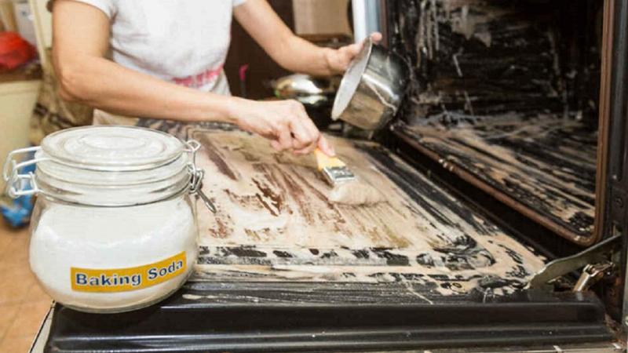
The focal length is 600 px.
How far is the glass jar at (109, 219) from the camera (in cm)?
56.1
